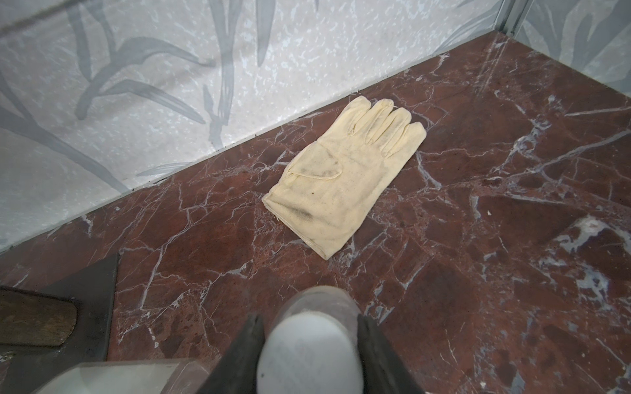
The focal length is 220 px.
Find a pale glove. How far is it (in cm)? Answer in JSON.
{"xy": [334, 181], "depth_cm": 31.6}
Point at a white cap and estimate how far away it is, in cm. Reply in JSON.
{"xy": [294, 365], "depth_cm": 8.0}
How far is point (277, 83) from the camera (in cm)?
39.0
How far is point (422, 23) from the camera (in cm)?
39.9
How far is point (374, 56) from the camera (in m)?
0.413
